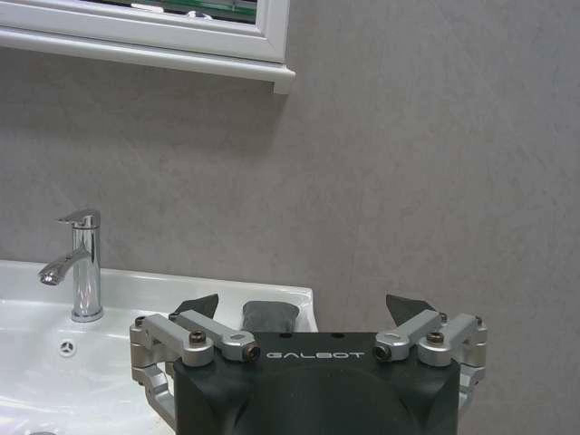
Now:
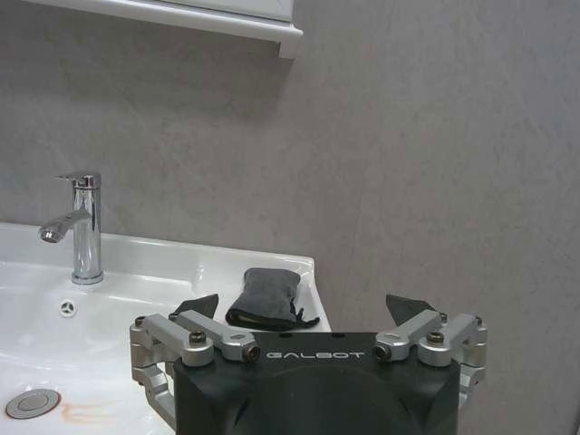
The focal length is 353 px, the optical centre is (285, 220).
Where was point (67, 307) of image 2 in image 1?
[67, 347]
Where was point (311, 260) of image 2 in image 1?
[309, 291]
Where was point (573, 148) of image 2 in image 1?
[566, 173]
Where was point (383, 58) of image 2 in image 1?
[376, 91]
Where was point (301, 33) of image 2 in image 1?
[293, 74]
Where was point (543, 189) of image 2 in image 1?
[538, 215]
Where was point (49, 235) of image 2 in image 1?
[49, 278]
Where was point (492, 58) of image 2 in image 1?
[482, 89]
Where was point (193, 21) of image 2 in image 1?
[188, 65]
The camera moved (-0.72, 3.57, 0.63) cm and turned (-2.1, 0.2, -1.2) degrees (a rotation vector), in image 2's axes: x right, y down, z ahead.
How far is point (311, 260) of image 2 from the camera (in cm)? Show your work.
In image 1: (309, 291)
Lens distortion: small
Without the rotation = (309, 291) rotated by (2.1, -0.2, 1.2) degrees = (306, 278)
Disparity in y = 278 - 260 = 18 px
Pixels from centre = 278 - 220 = 58 px
Depth = (focal length * move down - pixels from centre * move ahead) / disparity = (353 * 3.57 - 58 * 0.63) / 18 = (1260.21 - 36.54) / 18 = 1223.67 / 18 = 68.0 cm
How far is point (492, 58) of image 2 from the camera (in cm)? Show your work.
In image 1: (482, 89)
Lens distortion: small
Without the rotation = (482, 89) rotated by (2.1, -0.2, 1.2) degrees = (486, 79)
Disparity in y = 79 - 58 = 21 px
Pixels from centre = 79 - 220 = -141 px
Depth = (focal length * move down - pixels from centre * move ahead) / disparity = (353 * 3.57 - (-141) * 0.63) / 21 = (1260.21 - (-88.83)) / 21 = 1349.04 / 21 = 64.2 cm
